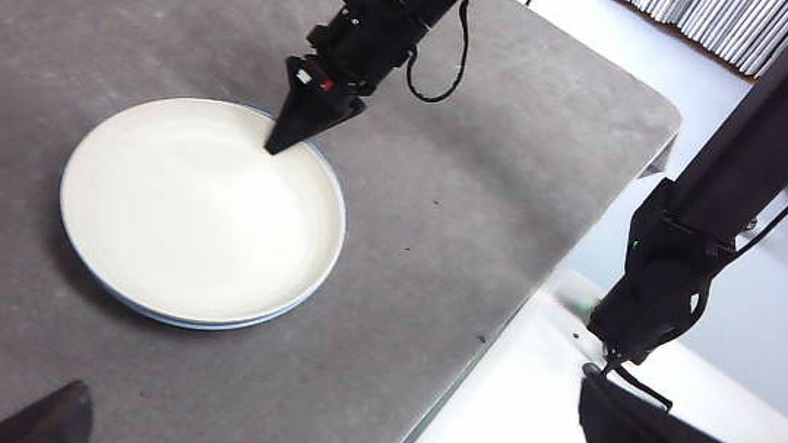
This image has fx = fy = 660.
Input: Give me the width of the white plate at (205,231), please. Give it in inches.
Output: 8.7 inches
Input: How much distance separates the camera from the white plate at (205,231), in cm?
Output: 52.8 centimeters
